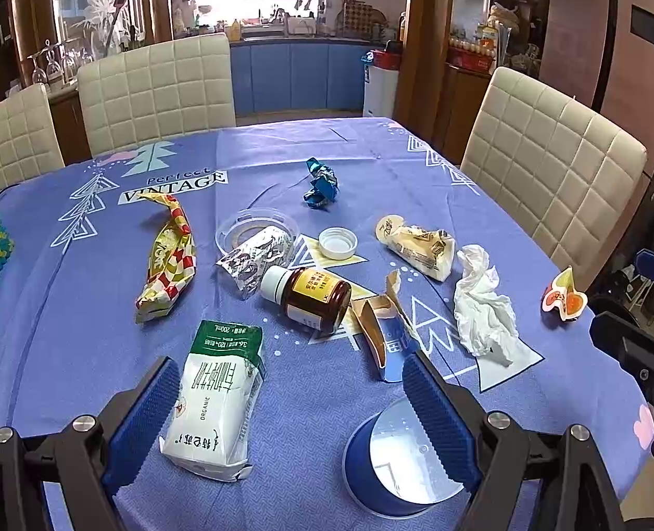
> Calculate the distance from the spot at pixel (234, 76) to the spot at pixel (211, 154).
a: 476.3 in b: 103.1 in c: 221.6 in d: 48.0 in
b
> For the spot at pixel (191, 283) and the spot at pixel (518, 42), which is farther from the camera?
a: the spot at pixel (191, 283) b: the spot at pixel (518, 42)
b
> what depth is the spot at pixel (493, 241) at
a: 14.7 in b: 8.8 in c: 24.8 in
a
